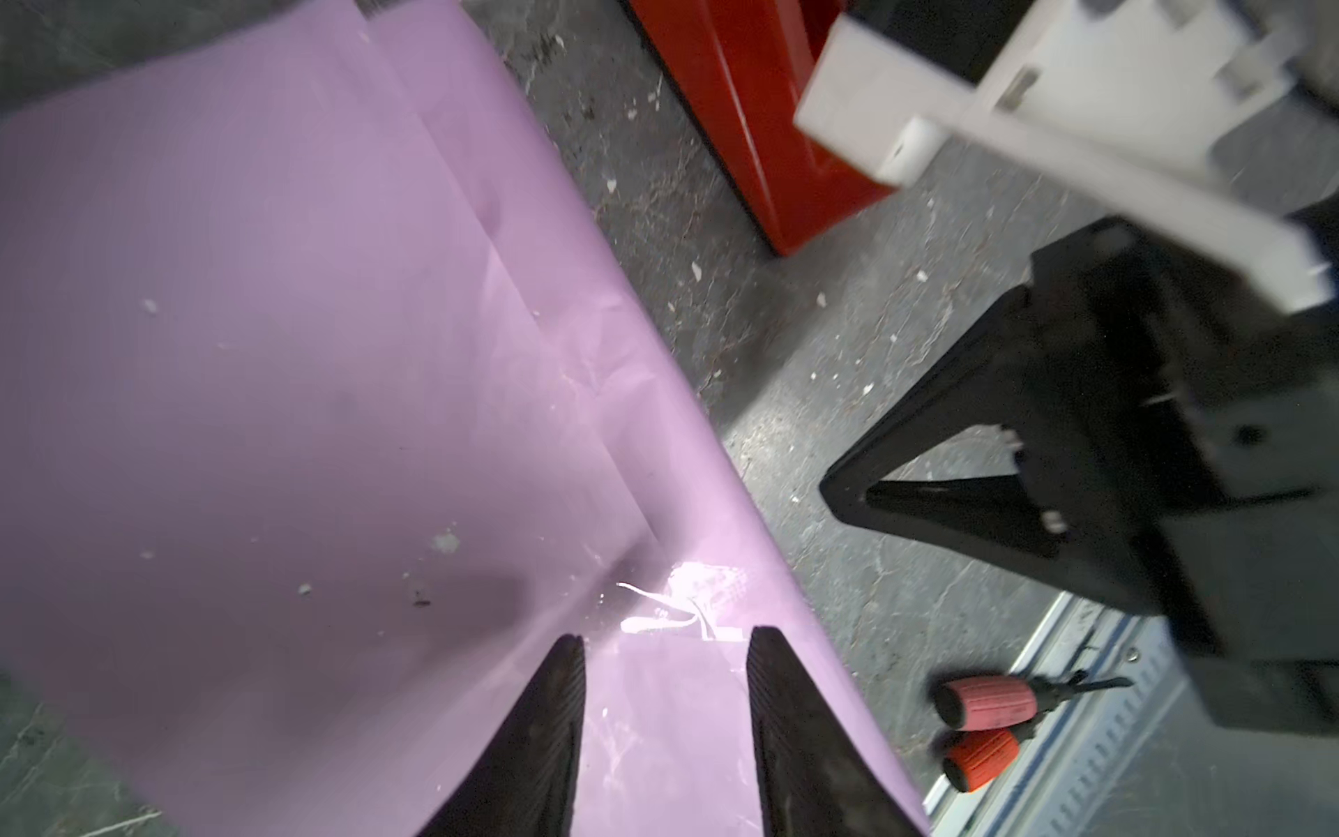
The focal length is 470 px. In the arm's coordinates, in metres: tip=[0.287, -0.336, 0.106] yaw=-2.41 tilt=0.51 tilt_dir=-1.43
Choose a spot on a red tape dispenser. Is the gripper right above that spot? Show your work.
Red tape dispenser: pixel (761, 109)
Going straight down, the gripper lands at: (639, 617)
Gap right in the image ≈ 0.051 m
Gap up in the image ≈ 0.138 m
Image right, in the arm's axes = (cos(yaw), sin(yaw)) = (cos(-2.41), sin(-2.41)) = (-0.744, -0.668)
Image up, in the arm's axes = (-sin(yaw), cos(yaw)) = (0.668, -0.744)
Move = gap right × image right + gap up × image up = 0.051 × (-0.744, -0.668) + 0.138 × (0.668, -0.744) = (0.054, -0.137) m
Goal = tip + move = (0.287, -0.336) + (0.054, -0.137) = (0.341, -0.473) m
Distance to move = √(0.054² + (-0.137)²) = 0.147 m
Lined up (within 0.02 m)? 0.147 ≥ 0.02, so no
